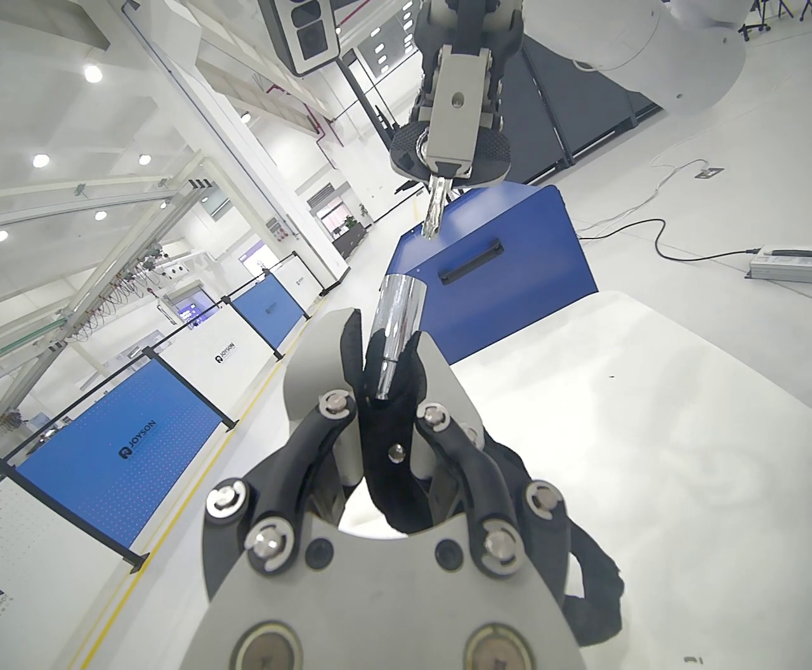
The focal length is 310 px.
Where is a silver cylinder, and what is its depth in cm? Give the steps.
Pixel: (398, 313)
Edge pixels: (378, 398), (408, 275)
Size in pixels = √((408 - 378)² + (398 - 275)²) = 127 px
Actual size ≈ 5.1 cm
Distance from the camera = focal length × actual size / size in pixels = 310 × 5.1 / 127 = 12.4 cm
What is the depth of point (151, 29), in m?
3.586
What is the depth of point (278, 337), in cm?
498.2
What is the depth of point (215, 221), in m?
5.919
